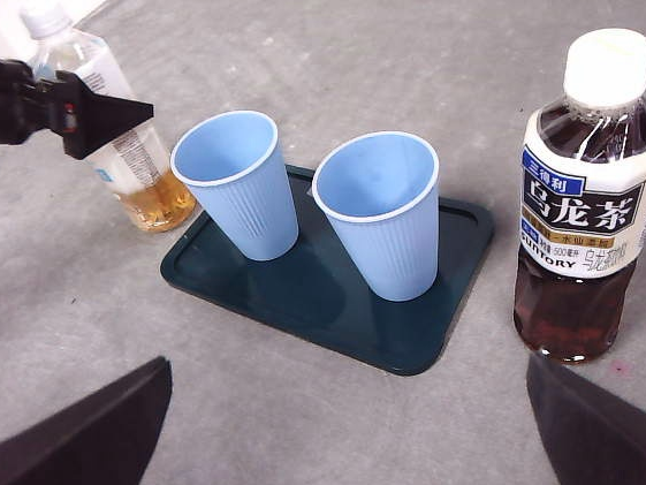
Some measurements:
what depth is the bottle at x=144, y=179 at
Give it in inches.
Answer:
18.8 inches
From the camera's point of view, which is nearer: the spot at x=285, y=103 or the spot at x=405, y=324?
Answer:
The spot at x=405, y=324
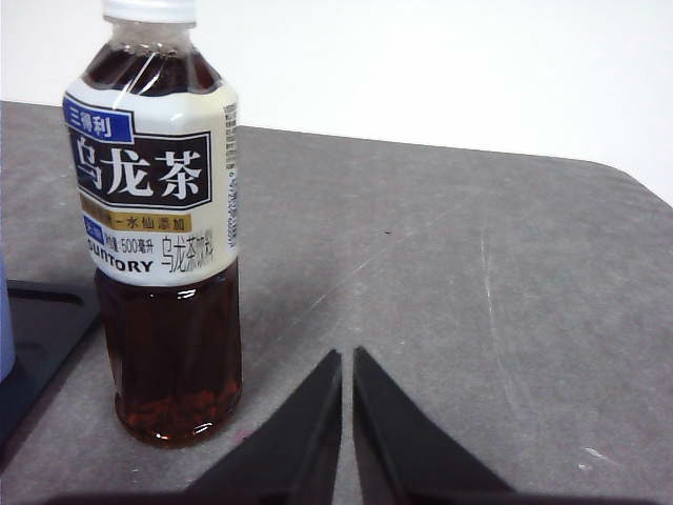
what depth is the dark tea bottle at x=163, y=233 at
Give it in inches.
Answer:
6.9 inches
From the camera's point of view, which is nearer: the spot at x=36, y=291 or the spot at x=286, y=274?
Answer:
The spot at x=36, y=291
